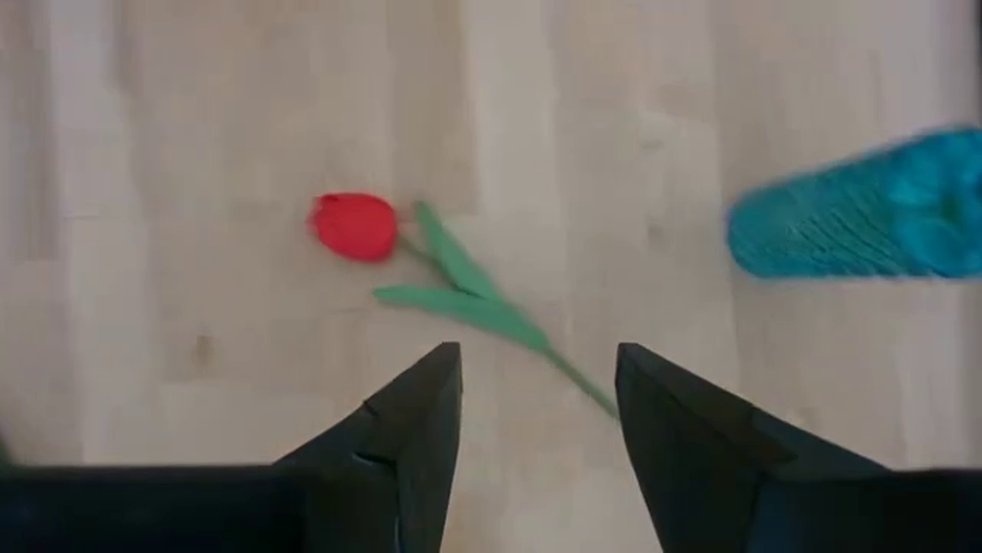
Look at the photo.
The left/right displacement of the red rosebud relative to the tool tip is 8 cm to the left.
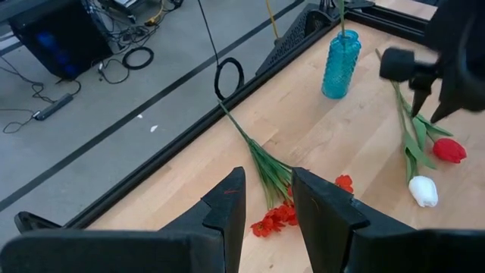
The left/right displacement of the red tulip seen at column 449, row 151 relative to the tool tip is 33 cm to the right.
